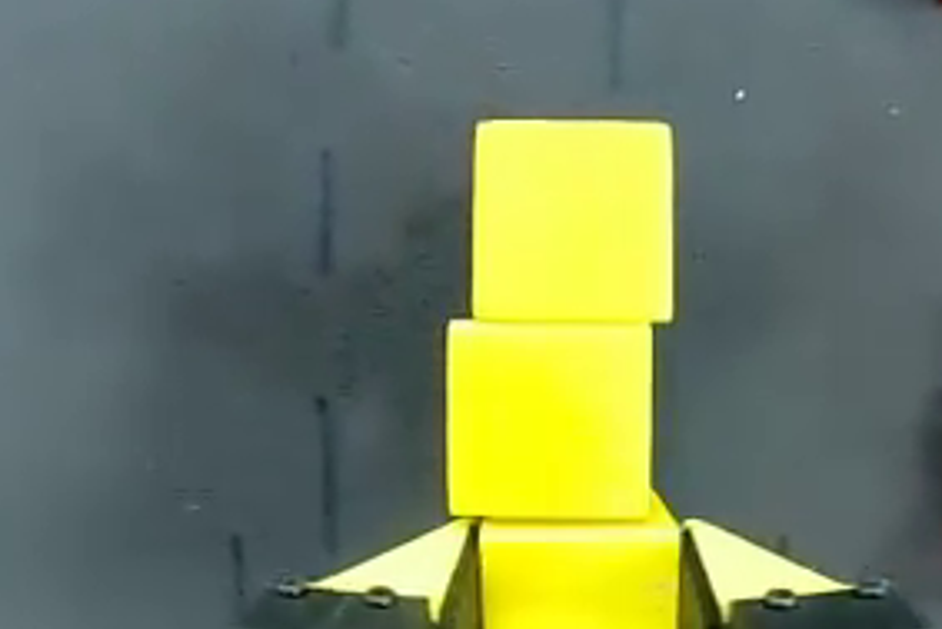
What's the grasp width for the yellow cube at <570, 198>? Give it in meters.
0.029 meters.

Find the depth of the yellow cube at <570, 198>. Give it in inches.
4.1 inches.

